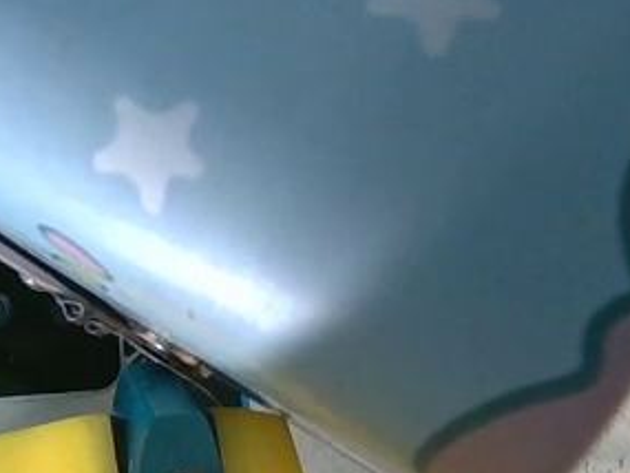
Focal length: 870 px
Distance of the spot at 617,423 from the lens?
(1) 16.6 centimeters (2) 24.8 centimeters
(2)
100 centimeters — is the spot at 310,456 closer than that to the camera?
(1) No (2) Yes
(2)
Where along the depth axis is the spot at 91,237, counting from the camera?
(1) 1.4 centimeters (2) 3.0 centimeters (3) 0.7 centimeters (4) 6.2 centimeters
(4)
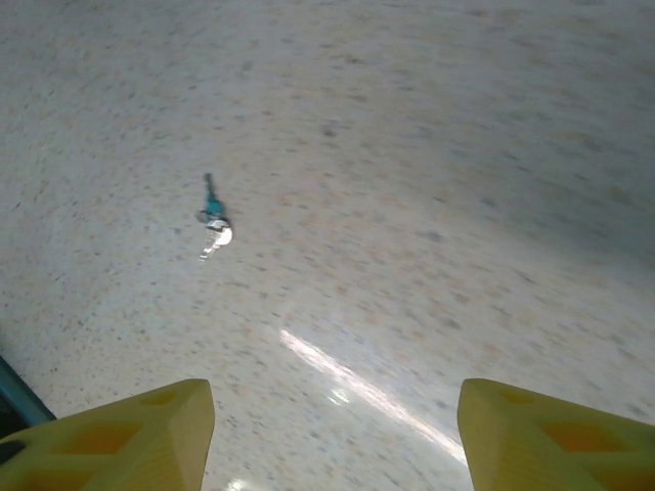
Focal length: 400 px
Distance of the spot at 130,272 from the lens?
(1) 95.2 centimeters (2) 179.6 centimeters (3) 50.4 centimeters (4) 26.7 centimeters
(4)
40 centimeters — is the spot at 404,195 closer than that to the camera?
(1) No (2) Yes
(2)
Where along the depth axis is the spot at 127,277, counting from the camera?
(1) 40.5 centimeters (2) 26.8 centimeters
(2)
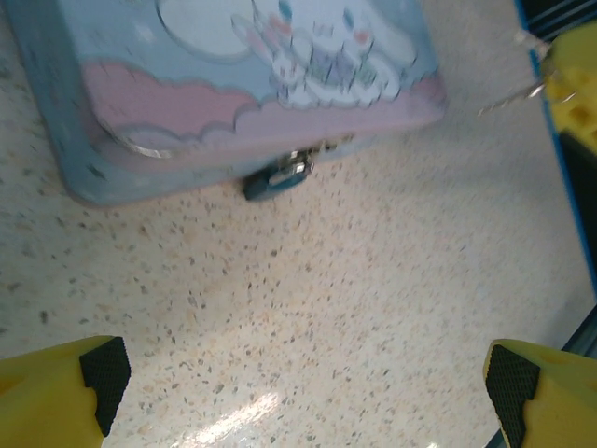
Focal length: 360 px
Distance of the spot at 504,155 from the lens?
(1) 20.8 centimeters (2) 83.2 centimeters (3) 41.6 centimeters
(3)
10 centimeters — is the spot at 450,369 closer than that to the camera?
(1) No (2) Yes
(1)
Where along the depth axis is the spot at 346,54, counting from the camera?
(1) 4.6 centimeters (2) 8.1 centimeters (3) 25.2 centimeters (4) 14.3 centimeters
(4)
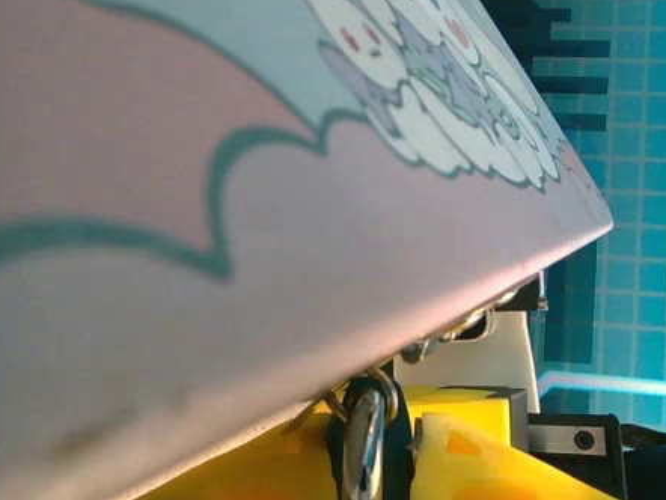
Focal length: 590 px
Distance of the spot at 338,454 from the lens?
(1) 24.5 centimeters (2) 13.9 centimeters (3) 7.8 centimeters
(3)
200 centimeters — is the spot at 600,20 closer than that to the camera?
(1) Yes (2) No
(1)
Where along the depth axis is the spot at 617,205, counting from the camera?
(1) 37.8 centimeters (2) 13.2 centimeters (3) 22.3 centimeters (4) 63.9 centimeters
(4)
